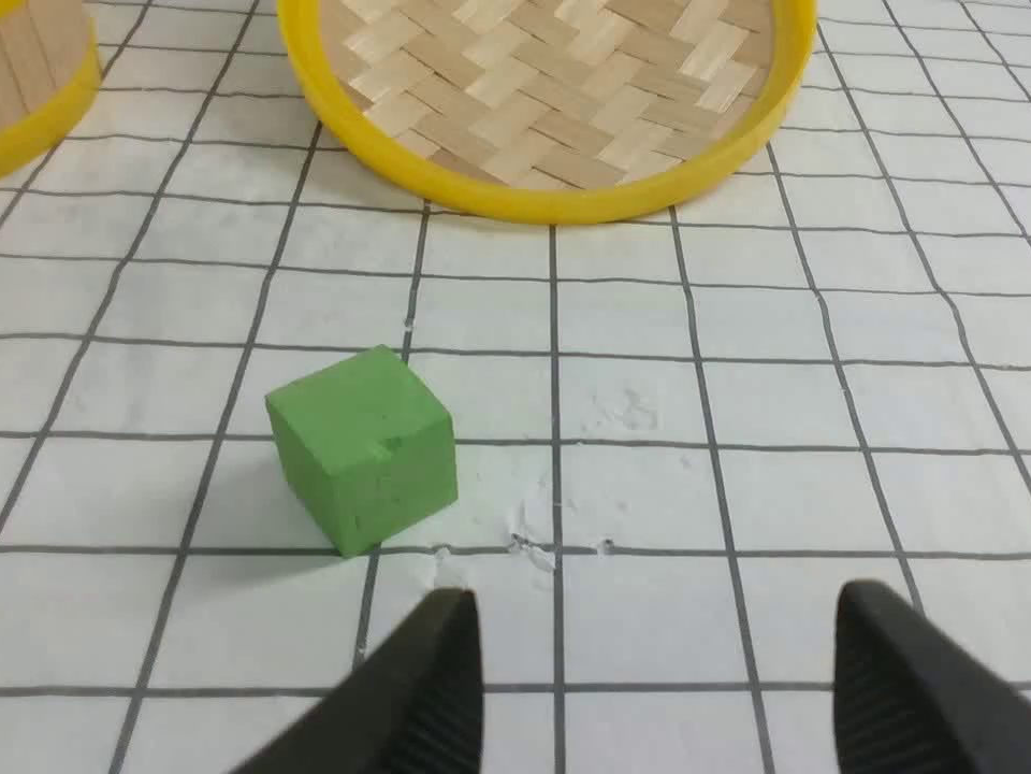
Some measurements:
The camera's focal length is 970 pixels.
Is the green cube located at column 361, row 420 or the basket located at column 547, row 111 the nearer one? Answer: the green cube
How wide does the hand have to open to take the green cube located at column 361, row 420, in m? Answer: approx. 0.046m
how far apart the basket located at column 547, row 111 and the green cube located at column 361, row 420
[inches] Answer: approx. 7.9in
